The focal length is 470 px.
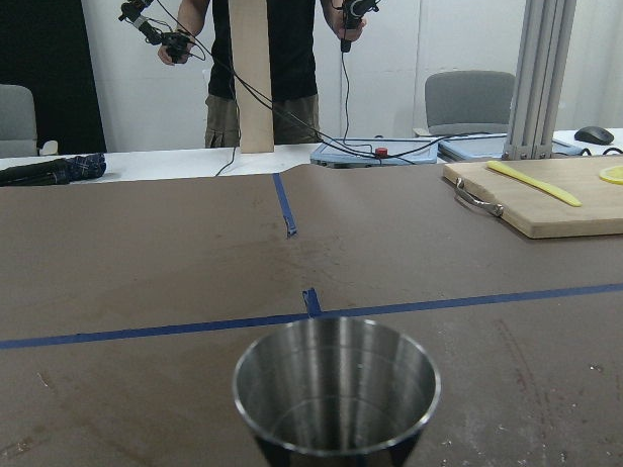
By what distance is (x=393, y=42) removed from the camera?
2.508 meters

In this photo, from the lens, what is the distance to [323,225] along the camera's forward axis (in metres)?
0.510

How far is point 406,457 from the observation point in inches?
4.45

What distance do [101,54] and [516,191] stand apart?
2270 mm

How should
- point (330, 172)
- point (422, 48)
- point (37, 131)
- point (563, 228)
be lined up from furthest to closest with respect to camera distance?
point (422, 48) → point (37, 131) → point (330, 172) → point (563, 228)

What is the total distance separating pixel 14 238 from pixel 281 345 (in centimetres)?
47.8

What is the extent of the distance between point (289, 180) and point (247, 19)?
27.37 inches

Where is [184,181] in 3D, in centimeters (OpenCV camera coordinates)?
(-18.5, -7.6, 68.4)

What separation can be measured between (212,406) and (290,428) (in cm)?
14.1

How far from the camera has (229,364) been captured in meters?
0.297

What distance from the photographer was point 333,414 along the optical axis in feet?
0.462

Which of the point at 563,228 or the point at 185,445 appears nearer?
the point at 185,445

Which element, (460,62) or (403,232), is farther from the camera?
(460,62)

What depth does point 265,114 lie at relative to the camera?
4.138 feet

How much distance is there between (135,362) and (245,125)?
3.404 feet

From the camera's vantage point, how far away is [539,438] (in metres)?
0.238

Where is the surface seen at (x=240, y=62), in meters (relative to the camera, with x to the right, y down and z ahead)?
(-0.183, -0.441, 1.211)

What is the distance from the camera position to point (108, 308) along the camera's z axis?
362mm

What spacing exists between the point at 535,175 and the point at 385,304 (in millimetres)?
367

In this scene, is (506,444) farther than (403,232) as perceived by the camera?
No

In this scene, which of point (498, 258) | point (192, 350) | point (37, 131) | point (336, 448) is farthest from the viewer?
point (37, 131)

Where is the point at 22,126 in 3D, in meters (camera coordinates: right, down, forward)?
(-1.321, -0.489, 2.138)

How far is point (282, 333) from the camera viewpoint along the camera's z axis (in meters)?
0.135
